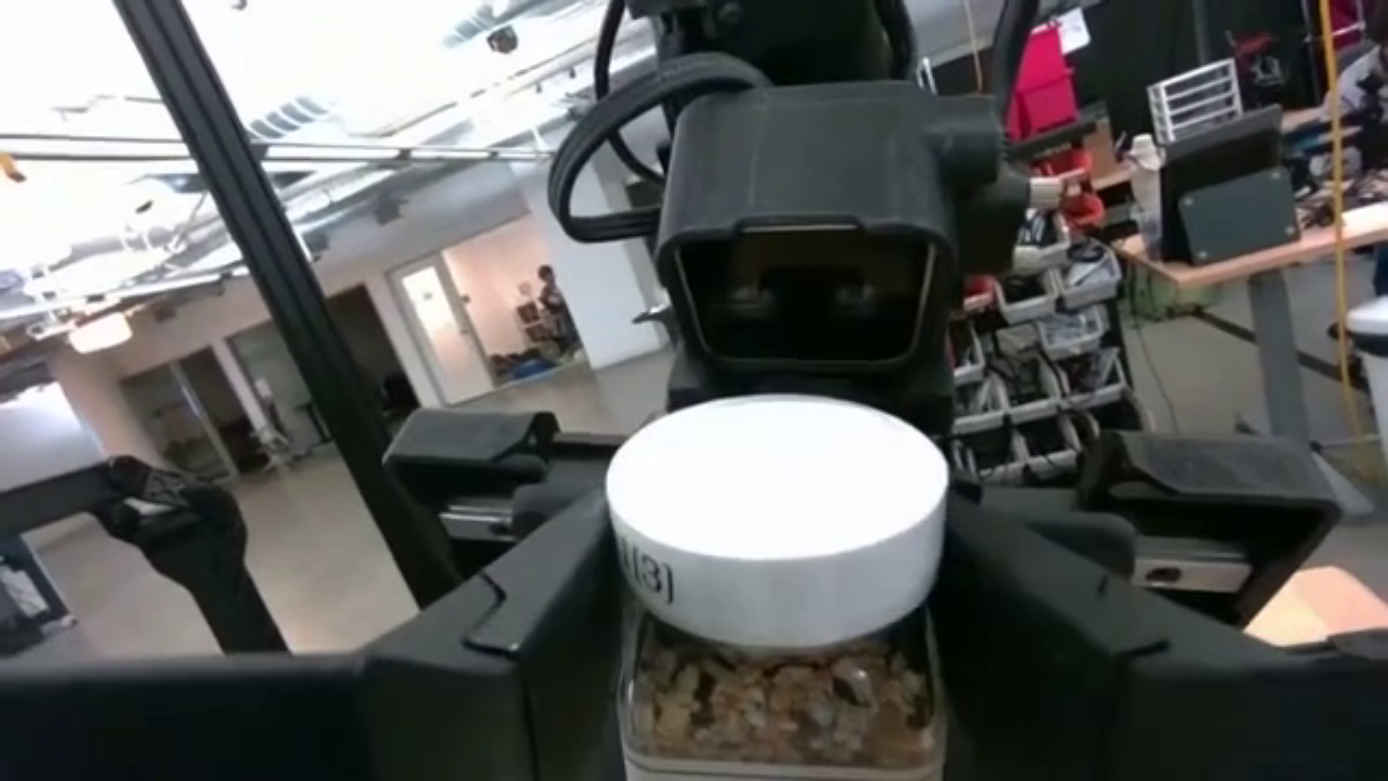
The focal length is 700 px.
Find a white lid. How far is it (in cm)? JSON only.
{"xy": [777, 489], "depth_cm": 8.4}
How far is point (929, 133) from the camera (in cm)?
11.7
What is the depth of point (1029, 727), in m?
0.072
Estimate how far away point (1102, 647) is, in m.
0.060
